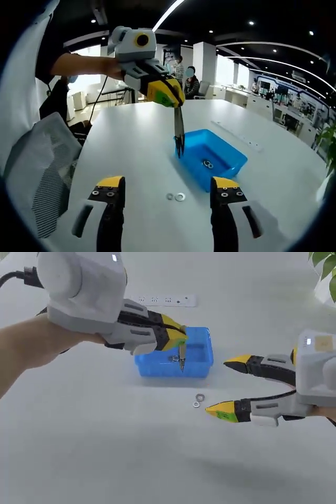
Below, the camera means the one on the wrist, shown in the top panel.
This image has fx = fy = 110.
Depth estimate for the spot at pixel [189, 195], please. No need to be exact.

In camera coordinates, the spot at pixel [189, 195] has a depth of 19 cm.

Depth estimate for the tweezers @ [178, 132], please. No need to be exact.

In camera coordinates, the tweezers @ [178, 132] has a depth of 16 cm.

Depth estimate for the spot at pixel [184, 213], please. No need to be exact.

In camera coordinates, the spot at pixel [184, 213] has a depth of 15 cm.

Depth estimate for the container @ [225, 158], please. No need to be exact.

In camera coordinates, the container @ [225, 158] has a depth of 26 cm.

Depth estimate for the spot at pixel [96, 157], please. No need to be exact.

In camera coordinates, the spot at pixel [96, 157] has a depth of 26 cm.

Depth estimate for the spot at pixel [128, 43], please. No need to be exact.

In camera coordinates, the spot at pixel [128, 43] has a depth of 14 cm.

